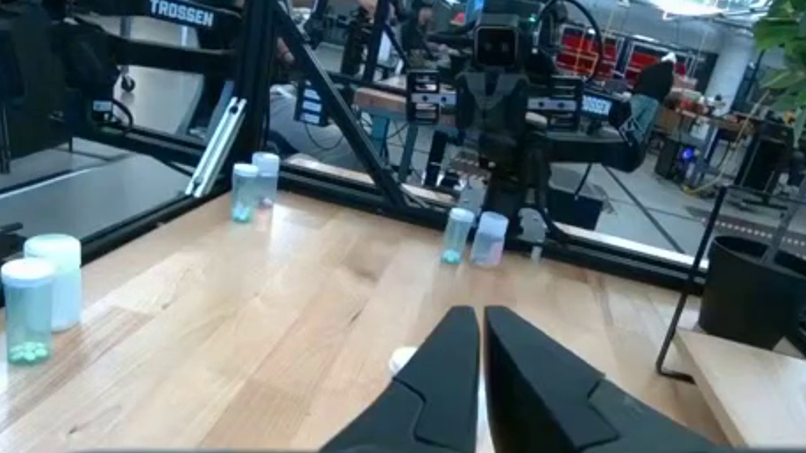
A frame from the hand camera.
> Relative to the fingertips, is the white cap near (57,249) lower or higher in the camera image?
Higher
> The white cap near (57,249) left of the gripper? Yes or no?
Yes
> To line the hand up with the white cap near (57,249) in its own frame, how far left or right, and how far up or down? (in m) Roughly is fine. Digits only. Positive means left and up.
[+0.26, -0.08]
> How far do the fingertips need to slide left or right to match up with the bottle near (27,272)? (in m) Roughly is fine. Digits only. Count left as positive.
+0.25
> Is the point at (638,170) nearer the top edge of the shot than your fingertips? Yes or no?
Yes
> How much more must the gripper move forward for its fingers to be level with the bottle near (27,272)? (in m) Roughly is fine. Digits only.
0.21
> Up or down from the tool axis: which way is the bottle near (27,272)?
down
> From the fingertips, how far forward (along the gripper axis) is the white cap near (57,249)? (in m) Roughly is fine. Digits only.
0.25
